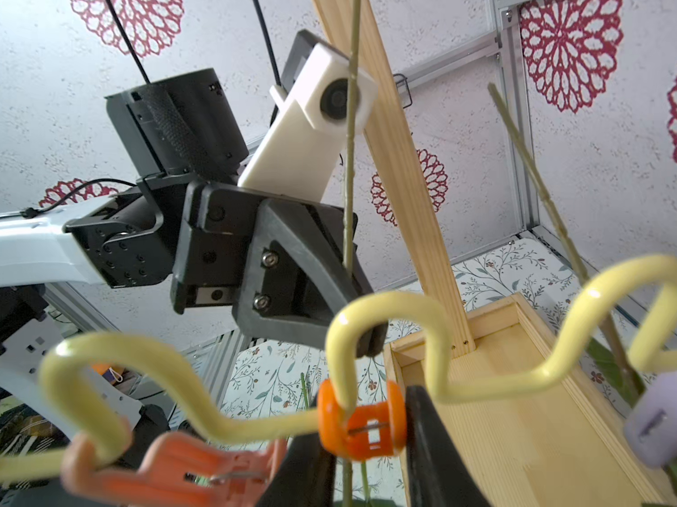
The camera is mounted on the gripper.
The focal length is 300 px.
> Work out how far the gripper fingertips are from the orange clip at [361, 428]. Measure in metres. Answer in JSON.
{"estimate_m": 0.022}
